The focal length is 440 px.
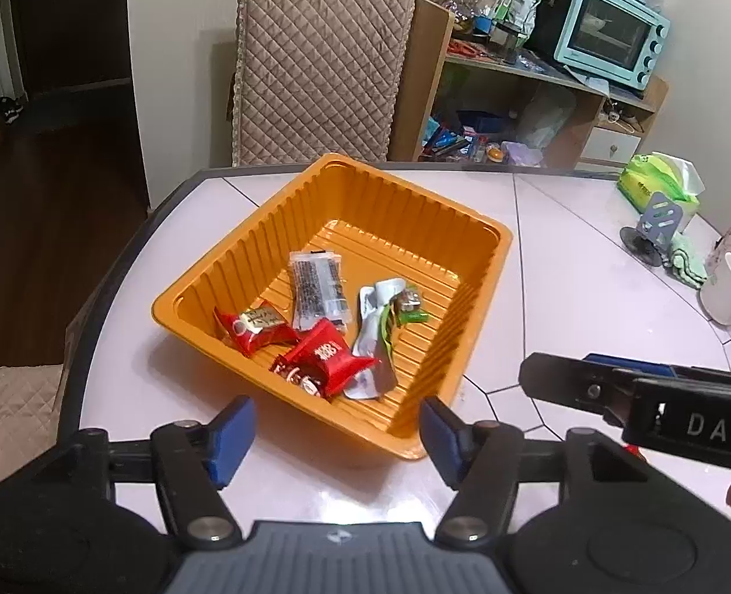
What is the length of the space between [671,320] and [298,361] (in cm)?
50.1

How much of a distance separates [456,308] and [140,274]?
12.02 inches

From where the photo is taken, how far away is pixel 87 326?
1.101ft

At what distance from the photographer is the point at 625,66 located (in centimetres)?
110.3

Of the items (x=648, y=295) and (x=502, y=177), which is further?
(x=502, y=177)

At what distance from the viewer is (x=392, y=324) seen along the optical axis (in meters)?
0.376

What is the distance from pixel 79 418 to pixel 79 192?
1.675 meters

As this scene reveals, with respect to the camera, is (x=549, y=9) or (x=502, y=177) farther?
(x=549, y=9)

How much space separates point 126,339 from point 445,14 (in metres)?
0.909

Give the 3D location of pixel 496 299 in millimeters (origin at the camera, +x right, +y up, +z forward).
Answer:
(139, -2, 451)

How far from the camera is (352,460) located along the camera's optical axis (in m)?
0.310

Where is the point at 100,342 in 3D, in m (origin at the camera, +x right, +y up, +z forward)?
(-0.230, -0.040, 0.329)

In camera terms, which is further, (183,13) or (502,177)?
(183,13)

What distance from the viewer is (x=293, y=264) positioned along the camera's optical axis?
0.402 metres

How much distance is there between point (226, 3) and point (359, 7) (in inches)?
15.45

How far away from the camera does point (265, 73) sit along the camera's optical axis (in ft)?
3.099

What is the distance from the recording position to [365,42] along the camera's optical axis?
95.9 cm

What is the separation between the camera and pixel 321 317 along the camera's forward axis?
36.3 centimetres

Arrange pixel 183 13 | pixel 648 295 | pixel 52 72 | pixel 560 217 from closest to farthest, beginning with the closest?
pixel 648 295 < pixel 560 217 < pixel 183 13 < pixel 52 72

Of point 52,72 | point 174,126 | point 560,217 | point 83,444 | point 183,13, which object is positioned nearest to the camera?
point 83,444

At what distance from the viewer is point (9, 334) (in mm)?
1045

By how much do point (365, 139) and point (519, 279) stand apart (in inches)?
31.91

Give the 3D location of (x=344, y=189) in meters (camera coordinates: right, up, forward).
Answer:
(-0.022, 0.116, 0.461)
